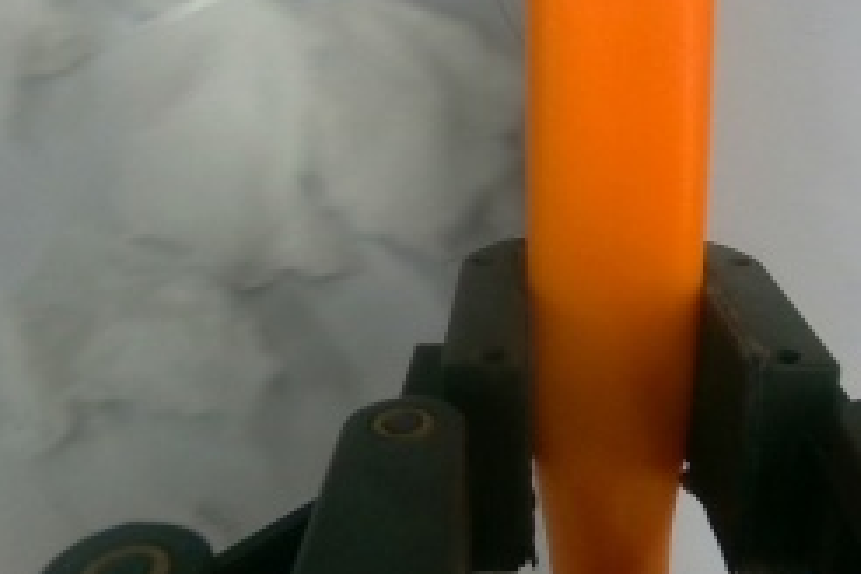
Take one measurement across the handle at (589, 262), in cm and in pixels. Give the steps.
Real size ≈ 2.1 cm
Edges: (526, 262), (701, 262)
Size in the image = 701 − 526 = 175 px
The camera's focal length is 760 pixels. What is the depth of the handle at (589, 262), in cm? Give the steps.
Distance from the camera = focal length × real size ÷ size in the image = 760 × 2.1 ÷ 175 = 9.1 cm
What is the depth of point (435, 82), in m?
0.155
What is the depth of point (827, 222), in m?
0.169
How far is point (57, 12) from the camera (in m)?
0.141
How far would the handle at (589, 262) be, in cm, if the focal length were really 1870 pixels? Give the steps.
Distance from the camera = focal length × real size ÷ size in the image = 1870 × 2.1 ÷ 175 = 22.4 cm
